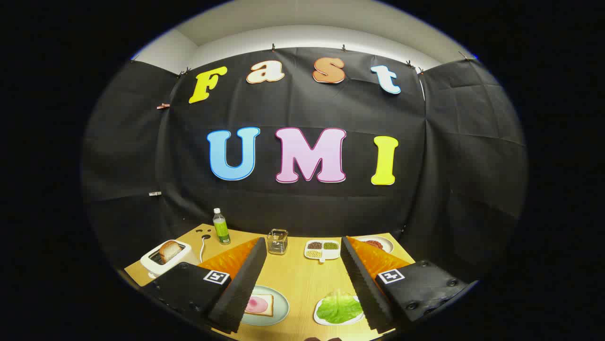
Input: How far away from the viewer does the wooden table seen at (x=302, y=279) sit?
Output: around 44.3 cm
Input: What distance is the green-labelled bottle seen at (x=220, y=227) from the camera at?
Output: around 62.7 cm
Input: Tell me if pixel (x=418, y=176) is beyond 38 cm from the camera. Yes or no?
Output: yes
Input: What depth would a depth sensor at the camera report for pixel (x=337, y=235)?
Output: around 85.5 cm
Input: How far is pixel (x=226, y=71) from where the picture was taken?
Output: around 74.3 cm
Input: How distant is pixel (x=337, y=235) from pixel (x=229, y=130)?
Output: around 95.1 cm
